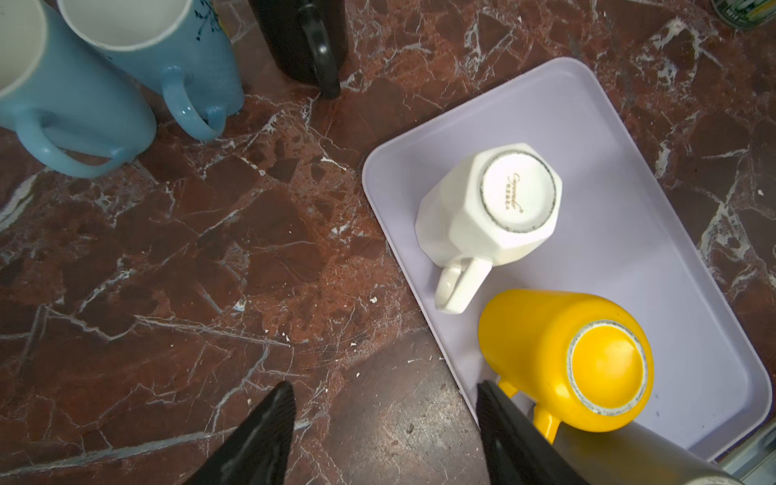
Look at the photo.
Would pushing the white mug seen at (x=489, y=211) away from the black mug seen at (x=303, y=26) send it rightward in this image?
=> Yes.
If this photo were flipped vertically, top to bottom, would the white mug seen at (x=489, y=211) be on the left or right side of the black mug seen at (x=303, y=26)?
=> Right.
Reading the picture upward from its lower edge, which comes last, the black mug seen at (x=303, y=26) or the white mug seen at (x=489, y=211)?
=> The black mug.
